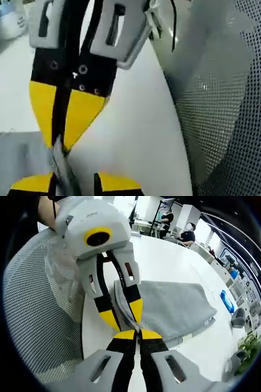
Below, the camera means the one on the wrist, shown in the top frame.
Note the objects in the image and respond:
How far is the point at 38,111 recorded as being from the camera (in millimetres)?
101

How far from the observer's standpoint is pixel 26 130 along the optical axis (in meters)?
0.189

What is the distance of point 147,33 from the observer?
0.321 ft

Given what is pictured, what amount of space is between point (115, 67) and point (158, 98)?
0.460 feet

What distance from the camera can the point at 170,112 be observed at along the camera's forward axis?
0.209 metres

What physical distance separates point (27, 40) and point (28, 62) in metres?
0.173

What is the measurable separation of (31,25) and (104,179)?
4.32 inches

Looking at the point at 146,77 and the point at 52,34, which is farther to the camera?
the point at 146,77

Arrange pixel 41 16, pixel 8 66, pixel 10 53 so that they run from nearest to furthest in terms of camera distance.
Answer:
pixel 41 16, pixel 8 66, pixel 10 53

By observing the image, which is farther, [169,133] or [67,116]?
[169,133]

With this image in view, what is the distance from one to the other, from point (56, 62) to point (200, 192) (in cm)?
16.9

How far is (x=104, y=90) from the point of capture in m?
0.098

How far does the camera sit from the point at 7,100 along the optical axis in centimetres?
23.6

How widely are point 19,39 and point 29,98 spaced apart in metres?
0.355

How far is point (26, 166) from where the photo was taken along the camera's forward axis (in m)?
0.149

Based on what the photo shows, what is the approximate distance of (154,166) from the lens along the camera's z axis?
6.27 inches

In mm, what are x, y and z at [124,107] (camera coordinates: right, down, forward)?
(-8, 11, 219)

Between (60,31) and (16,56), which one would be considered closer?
(60,31)

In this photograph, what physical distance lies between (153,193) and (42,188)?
9.9cm

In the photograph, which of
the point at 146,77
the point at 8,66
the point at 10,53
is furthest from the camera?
the point at 10,53

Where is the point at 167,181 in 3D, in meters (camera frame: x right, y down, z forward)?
(0.039, 0.076, 0.147)

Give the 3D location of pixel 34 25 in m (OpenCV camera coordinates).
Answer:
(-0.060, -0.048, 0.094)

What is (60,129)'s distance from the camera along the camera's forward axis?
110 mm
